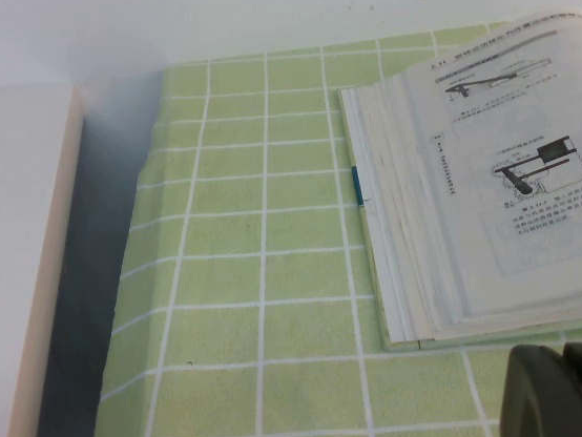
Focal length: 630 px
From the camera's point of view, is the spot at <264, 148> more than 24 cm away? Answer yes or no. Yes
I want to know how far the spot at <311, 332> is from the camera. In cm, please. 34.3 cm
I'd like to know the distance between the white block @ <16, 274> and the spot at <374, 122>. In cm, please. 27.8 cm
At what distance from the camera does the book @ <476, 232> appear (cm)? 37.3 cm
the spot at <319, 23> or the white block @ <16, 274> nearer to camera The white block @ <16, 274>
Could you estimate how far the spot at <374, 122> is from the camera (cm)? 49.6 cm
